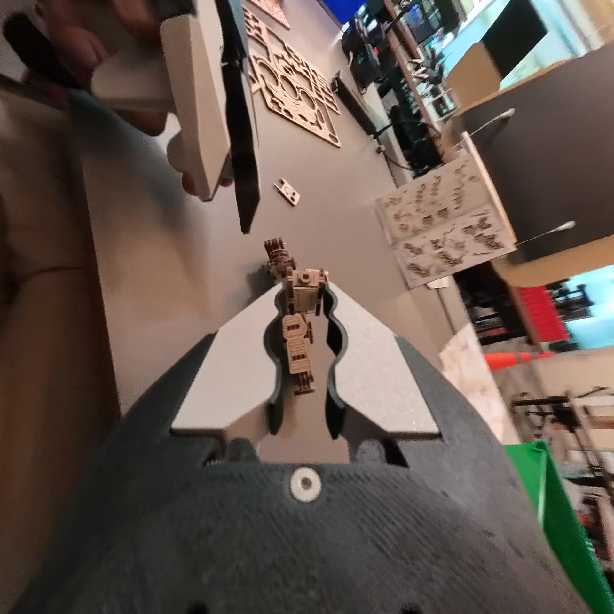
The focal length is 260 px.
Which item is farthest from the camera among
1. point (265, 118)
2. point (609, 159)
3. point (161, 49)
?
point (609, 159)

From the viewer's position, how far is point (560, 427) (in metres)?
4.859

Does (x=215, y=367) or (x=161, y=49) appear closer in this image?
(x=215, y=367)

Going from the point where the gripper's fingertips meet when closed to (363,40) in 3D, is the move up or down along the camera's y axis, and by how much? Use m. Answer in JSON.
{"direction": "up", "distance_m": 0.660}

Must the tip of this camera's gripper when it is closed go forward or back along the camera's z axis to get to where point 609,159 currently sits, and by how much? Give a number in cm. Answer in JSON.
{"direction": "forward", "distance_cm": 24.1}

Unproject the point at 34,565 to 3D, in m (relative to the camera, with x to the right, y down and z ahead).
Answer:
(-0.105, 0.100, 0.100)

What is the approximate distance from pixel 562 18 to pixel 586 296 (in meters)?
6.586

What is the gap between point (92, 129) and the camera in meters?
0.170

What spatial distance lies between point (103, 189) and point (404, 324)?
0.379m

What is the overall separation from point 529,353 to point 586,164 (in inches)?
118.83

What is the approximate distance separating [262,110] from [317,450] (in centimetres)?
37.9

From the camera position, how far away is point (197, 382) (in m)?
0.075

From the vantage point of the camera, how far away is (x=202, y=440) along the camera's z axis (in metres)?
0.061

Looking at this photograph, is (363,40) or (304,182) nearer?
(304,182)

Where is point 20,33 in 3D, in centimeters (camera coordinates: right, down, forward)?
(-15.3, -14.6, 13.8)

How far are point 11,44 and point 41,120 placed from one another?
3.7 centimetres

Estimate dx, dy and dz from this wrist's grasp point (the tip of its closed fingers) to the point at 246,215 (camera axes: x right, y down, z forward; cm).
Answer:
(-3.9, -4.4, 1.3)

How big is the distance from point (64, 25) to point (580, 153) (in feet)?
2.039

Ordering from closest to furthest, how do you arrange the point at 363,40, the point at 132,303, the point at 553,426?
the point at 132,303 → the point at 363,40 → the point at 553,426

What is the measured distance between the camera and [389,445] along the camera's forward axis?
0.207ft

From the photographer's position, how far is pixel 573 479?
10.691ft

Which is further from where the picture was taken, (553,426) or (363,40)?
(553,426)

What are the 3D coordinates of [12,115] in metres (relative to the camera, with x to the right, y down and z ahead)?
(-0.179, -0.117, 0.157)

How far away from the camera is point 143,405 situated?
6.9 cm

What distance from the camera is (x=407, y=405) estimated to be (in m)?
0.069

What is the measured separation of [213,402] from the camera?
0.229ft

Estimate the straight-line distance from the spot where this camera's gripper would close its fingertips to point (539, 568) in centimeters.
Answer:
13.0
